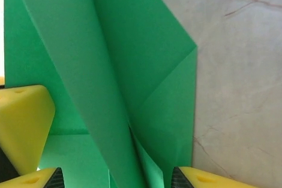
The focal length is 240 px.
Using the gripper's own axes, the move from the fingertips to the paper plane at column 104, row 65 is 5 millimetres left, 38 millimetres up and 27 millimetres forward.
